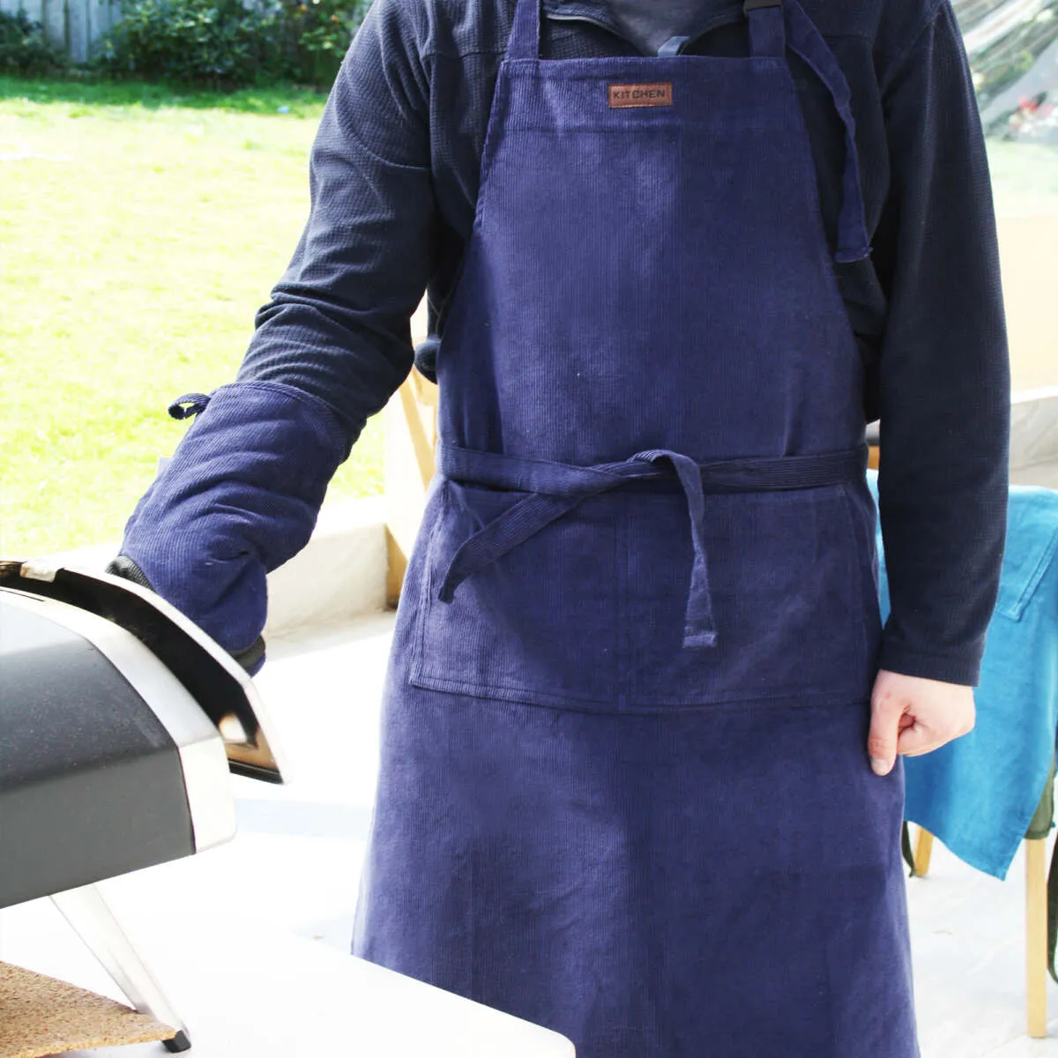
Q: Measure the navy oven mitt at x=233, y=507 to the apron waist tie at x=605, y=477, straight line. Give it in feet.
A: My estimate is 1.2 feet.
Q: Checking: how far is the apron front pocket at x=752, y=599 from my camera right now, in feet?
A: Approximately 6.2 feet.
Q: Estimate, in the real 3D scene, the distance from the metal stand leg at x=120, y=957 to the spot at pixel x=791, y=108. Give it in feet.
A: About 3.1 feet apart.
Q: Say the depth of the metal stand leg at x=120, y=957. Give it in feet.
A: Somewhere near 4.8 feet.
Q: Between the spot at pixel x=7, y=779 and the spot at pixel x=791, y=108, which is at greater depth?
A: It's the spot at pixel x=791, y=108.
